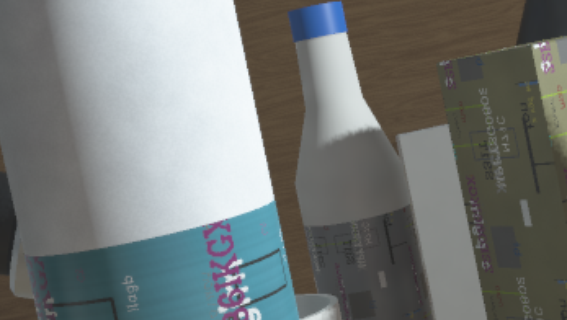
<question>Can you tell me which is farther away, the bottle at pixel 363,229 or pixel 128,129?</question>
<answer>That's the bottle at pixel 363,229.</answer>
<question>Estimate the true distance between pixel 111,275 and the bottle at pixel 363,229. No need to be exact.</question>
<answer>It's about 27 cm.</answer>
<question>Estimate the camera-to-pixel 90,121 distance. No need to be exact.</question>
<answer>Approximately 38 cm.</answer>
